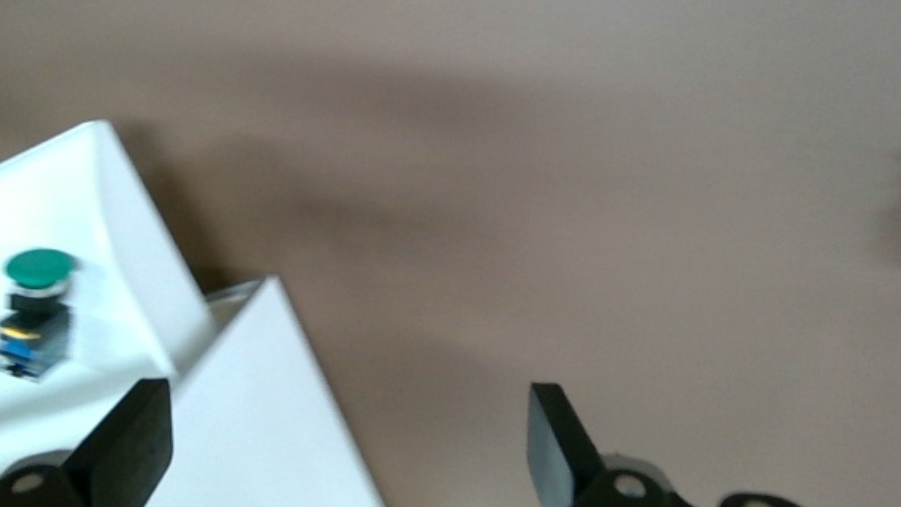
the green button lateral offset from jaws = 21.4 cm left
